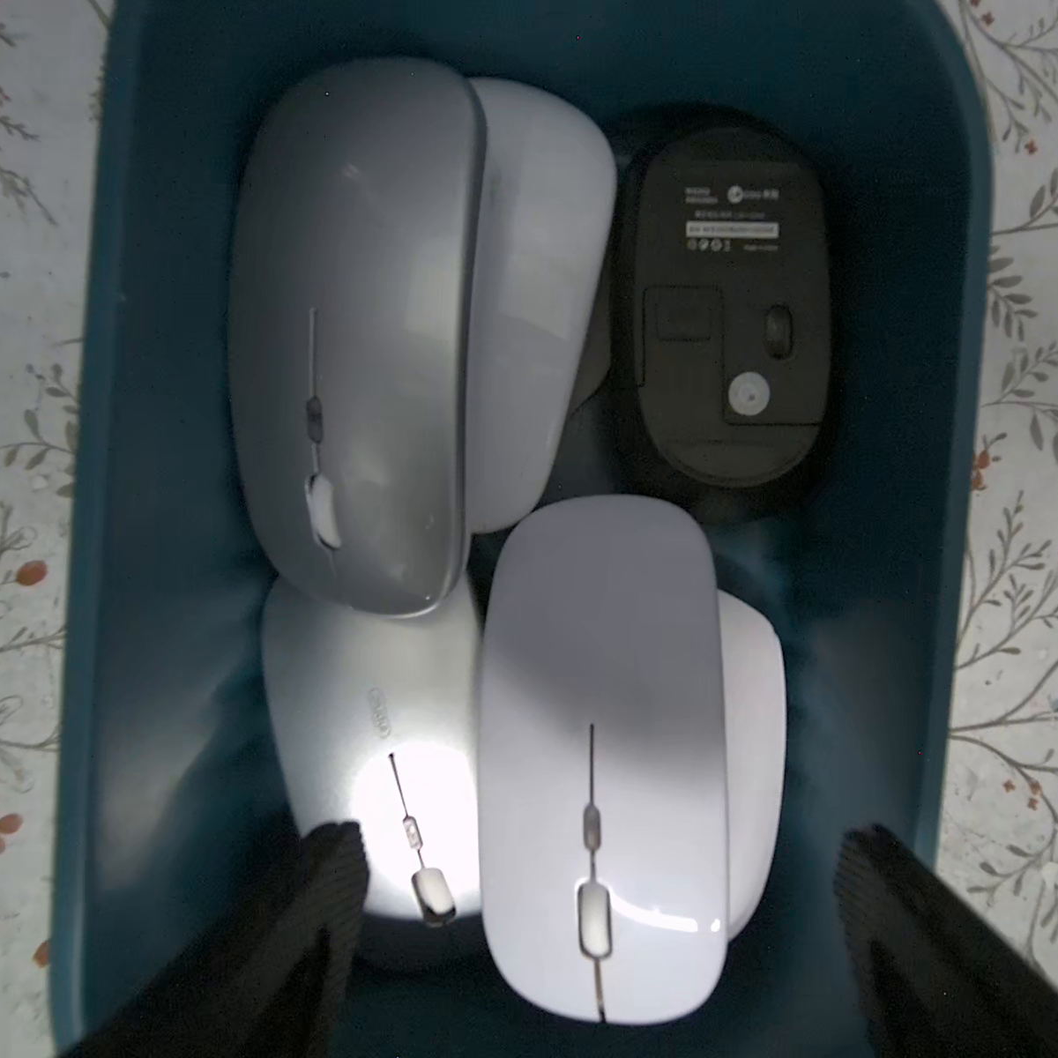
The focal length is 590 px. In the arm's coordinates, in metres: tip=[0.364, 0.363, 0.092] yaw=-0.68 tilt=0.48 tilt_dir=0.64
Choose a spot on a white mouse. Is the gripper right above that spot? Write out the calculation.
White mouse: at (601, 733)
Spot straight below the gripper: (596, 773)
Gap right in the image ≈ 0.001 m
Gap up in the image ≈ 0.007 m
Image right, in the arm's axes = (cos(yaw), sin(yaw)) = (cos(-0.68), sin(-0.68)) = (0.778, -0.629)
Image up, in the arm's axes = (-sin(yaw), cos(yaw)) = (0.629, 0.778)
Move = gap right × image right + gap up × image up = 0.001 × (0.778, -0.629) + 0.007 × (0.629, 0.778) = (0.005, 0.005) m
New position = tip + move = (0.364, 0.363) + (0.005, 0.005) = (0.369, 0.368) m
Length of the move = √(0.005² + 0.005²) = 0.007 m
Lined up (within 0.02 m)? 0.007 < 0.02, so yes
